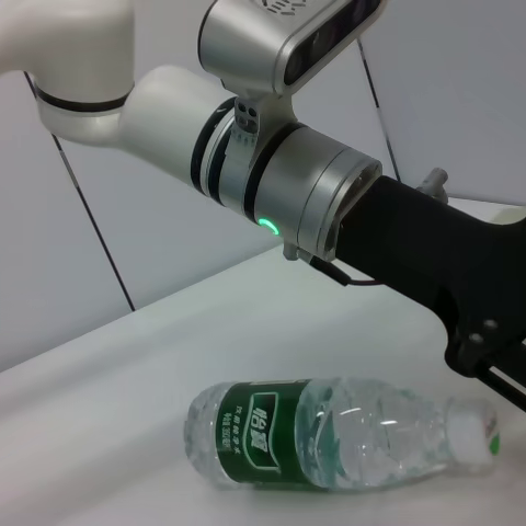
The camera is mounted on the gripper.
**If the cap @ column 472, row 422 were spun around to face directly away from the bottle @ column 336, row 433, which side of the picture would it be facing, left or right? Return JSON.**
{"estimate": "right"}

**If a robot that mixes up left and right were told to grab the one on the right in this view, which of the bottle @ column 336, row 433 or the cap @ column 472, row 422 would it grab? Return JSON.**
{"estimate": "the bottle"}

